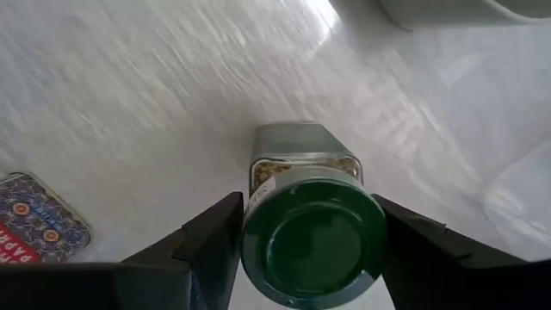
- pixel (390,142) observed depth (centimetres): 18.7
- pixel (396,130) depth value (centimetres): 18.5
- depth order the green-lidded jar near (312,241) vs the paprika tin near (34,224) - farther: paprika tin
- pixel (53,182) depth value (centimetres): 18.4
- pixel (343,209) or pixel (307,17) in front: pixel (343,209)
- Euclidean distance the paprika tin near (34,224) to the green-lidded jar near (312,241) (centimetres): 17.9
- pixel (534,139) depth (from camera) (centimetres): 19.0
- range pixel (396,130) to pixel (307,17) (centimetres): 9.1
